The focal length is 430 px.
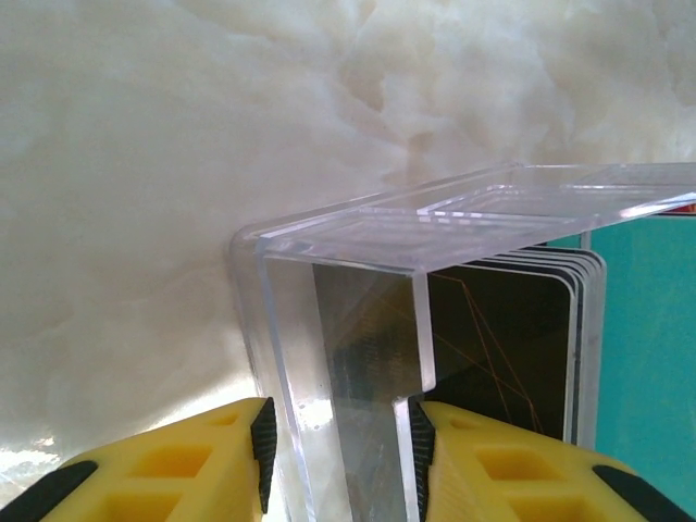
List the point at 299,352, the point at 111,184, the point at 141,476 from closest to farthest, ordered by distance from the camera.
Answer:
the point at 141,476 → the point at 111,184 → the point at 299,352

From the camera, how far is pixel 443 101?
11.5cm

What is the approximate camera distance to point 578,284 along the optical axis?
0.066 m

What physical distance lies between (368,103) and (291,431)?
86 mm

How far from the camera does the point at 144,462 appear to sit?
0.066 m

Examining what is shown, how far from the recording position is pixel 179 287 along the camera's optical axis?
92mm

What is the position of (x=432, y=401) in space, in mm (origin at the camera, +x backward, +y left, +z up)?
(-88, -19, -28)

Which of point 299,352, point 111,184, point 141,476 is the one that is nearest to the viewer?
point 141,476

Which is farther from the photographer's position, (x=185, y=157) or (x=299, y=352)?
(x=299, y=352)

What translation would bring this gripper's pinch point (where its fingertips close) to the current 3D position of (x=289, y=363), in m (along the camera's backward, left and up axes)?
(-0.015, 0.014, 0.009)

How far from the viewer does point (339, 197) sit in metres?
0.106

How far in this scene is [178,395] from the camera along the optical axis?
97 millimetres

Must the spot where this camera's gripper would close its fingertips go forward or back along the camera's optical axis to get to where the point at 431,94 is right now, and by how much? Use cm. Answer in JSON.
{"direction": "forward", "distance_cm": 1.8}

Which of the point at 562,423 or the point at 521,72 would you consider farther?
the point at 521,72

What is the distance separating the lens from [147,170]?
0.084 meters

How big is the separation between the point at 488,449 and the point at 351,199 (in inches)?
2.51

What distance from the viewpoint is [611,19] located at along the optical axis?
5.52 inches

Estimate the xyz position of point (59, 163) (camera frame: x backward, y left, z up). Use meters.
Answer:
(-0.076, 0.051, 0.018)

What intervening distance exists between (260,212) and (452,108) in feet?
0.200

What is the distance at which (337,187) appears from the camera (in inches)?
4.12

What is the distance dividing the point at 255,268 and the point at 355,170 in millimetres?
34

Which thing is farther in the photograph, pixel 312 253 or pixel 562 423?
pixel 312 253

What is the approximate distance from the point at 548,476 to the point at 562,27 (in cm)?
12.9

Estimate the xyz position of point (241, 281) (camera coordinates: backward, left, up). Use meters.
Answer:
(-0.098, 0.023, -0.004)

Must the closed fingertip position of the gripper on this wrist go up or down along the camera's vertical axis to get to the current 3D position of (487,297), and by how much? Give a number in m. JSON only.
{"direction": "up", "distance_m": 0.029}

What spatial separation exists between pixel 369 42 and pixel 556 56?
0.069 meters

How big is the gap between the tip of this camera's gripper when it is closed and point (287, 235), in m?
0.044
